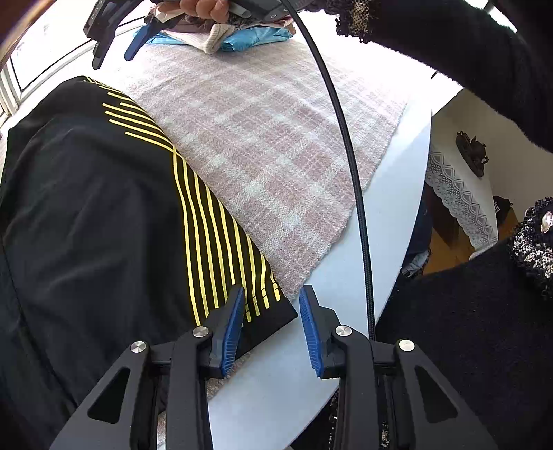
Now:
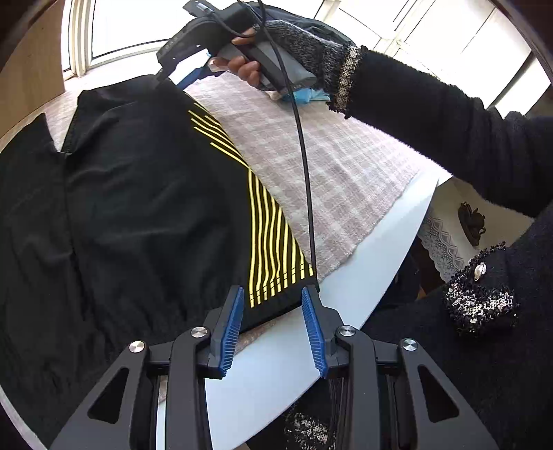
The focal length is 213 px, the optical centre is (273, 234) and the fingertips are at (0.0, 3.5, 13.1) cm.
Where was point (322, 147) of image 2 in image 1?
[281, 89]
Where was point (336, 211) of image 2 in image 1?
[312, 168]
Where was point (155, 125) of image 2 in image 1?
[69, 137]
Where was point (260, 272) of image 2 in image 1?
[204, 293]
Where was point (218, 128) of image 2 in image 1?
[135, 112]
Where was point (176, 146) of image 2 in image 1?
[87, 151]
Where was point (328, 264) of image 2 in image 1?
[314, 251]
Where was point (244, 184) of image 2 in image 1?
[169, 172]
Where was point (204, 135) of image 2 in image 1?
[118, 126]
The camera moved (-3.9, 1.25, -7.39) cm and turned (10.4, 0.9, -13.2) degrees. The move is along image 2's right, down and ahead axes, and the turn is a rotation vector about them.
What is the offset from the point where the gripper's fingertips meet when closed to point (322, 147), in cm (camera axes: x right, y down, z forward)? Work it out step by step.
In image 1: (281, 89)
Lens distortion: significant, but it mostly cancels in the depth
Corrected for the turn = (281, 89) rotated by (-10.4, -0.9, 13.2) degrees = (303, 144)
Disparity in x = 303 − 322 = -19 px
Pixels from centre = 303 − 273 = 30 px
Depth = (focal length × move right − pixels from centre × move ahead) ÷ disparity = (213 × (-3.9) − 30 × (-7.39)) ÷ (-19) = (-830.7 − (-221.7)) ÷ (-19) = -609 ÷ (-19) = 32.1 cm
Right of the camera ≈ 8.1 cm
Down from the camera ≈ -14.2 cm
Offset = (right, down, depth) − fingertips = (8.1, -14.2, 32.1) − (0.0, 3.5, 13.1) = (8.1, -17.7, 19.0) cm
Would closing now pinch that exact spot? no
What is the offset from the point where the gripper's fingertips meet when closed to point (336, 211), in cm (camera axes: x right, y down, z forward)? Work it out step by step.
In image 1: (312, 168)
Lens distortion: small
Corrected for the turn = (312, 168) rotated by (-10.4, -0.9, 13.2) degrees = (316, 218)
Disparity in x = 316 − 336 = -20 px
Pixels from centre = 316 − 273 = 43 px
Depth = (focal length × move right − pixels from centre × move ahead) ÷ disparity = (213 × (-3.9) − 43 × (-7.39)) ÷ (-20) = (-830.7 − (-317.77)) ÷ (-20) = -512.93 ÷ (-20) = 25.6 cm
Right of the camera ≈ 7.8 cm
Down from the camera ≈ -2.8 cm
Offset = (right, down, depth) − fingertips = (7.8, -2.8, 25.6) − (0.0, 3.5, 13.1) = (7.8, -6.3, 12.5) cm
Would closing now pinch that exact spot? no
